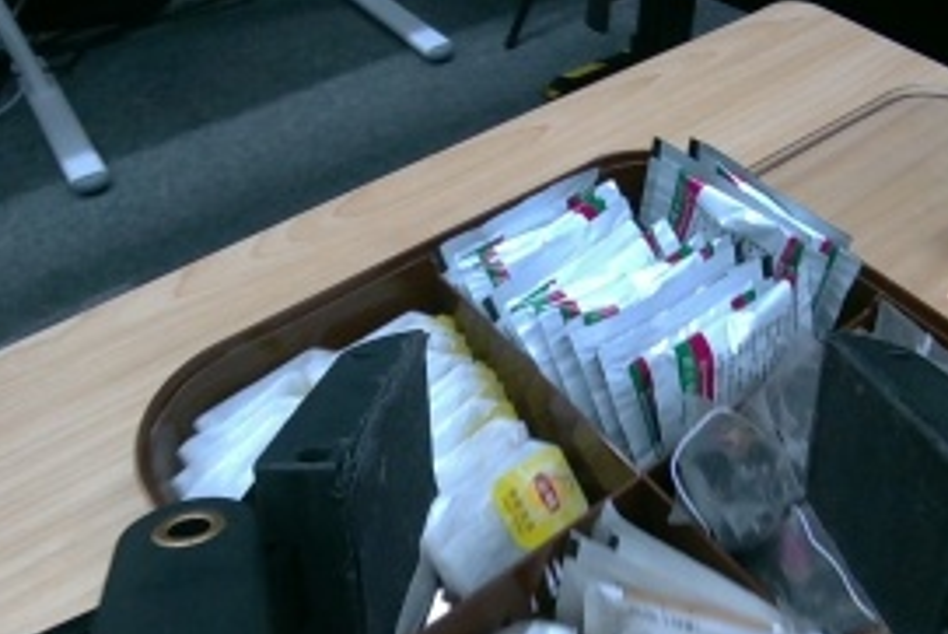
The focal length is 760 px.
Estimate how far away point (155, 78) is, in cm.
157.7
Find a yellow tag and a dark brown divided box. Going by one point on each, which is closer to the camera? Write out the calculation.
Yellow tag: at (536, 492), depth ≈ 26.8 cm
Dark brown divided box: at (404, 285), depth ≈ 29.7 cm
Compare the depths: 26.8 < 29.7
Answer: yellow tag
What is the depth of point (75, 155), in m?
1.355
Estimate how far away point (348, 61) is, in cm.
163.3
